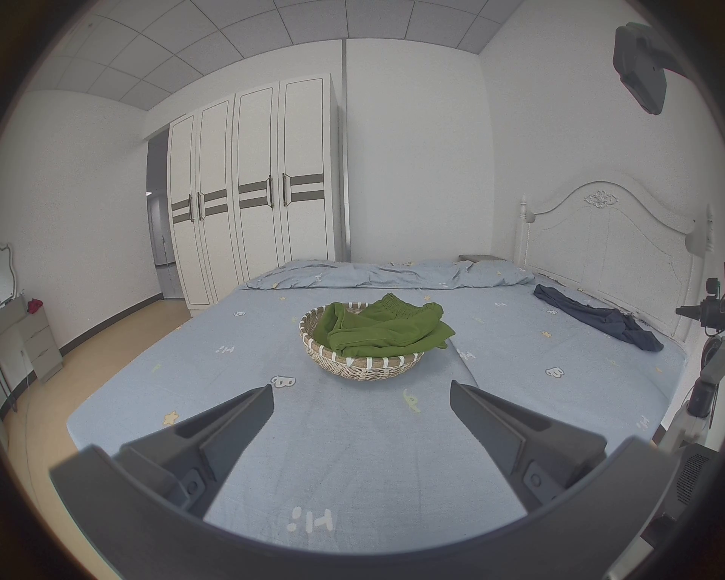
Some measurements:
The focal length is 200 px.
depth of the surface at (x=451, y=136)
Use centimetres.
~154.5 cm

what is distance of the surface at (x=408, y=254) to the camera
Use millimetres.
~1934 mm

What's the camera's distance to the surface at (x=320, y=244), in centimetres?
~140.3 cm

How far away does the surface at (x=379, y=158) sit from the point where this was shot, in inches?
~64.8 in

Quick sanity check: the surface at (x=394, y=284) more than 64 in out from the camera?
no

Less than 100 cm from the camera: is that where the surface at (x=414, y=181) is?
no

